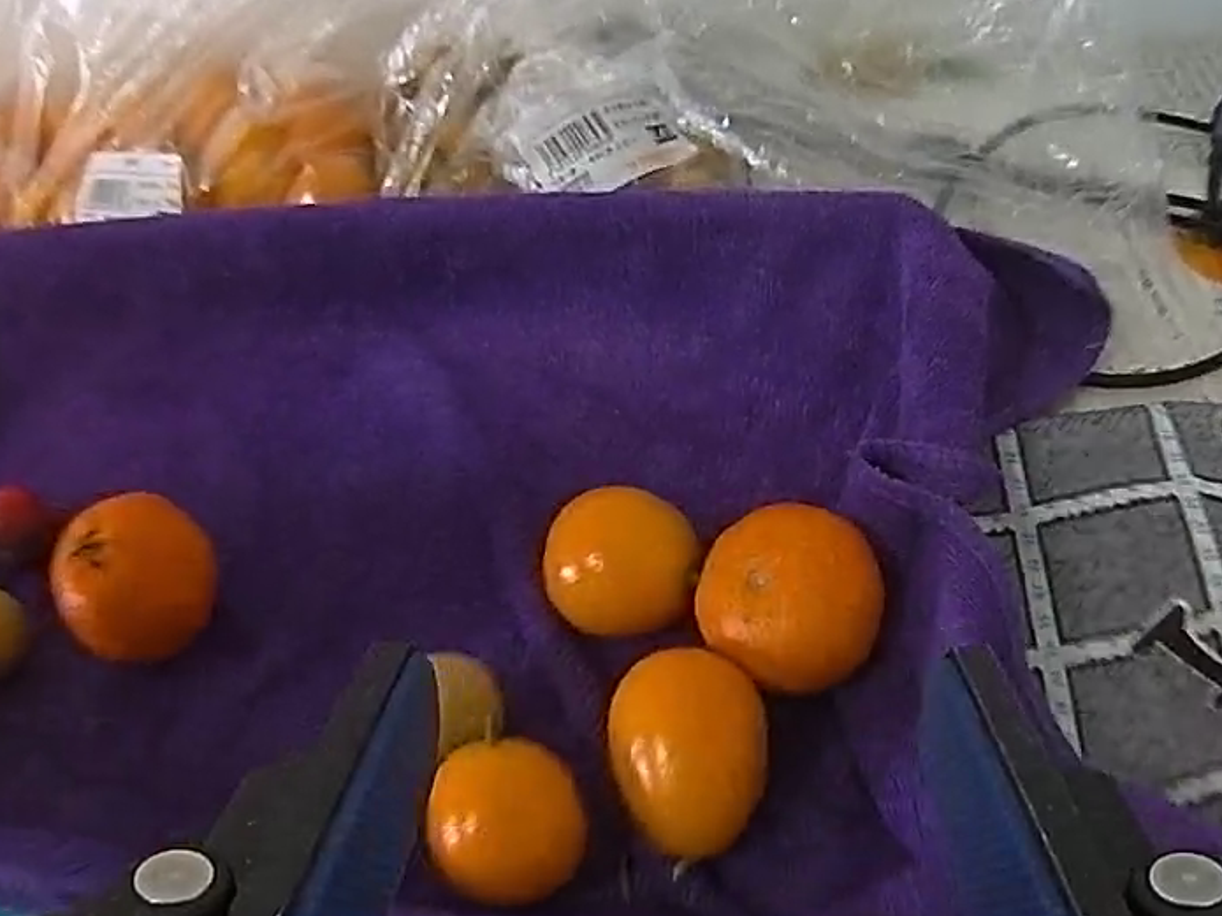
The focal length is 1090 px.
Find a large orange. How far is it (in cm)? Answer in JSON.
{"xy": [792, 588], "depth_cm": 21.5}
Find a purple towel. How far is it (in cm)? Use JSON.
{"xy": [371, 396], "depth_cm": 30.2}
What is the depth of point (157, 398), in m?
0.310
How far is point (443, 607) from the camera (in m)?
0.250
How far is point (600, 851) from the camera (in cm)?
20.7
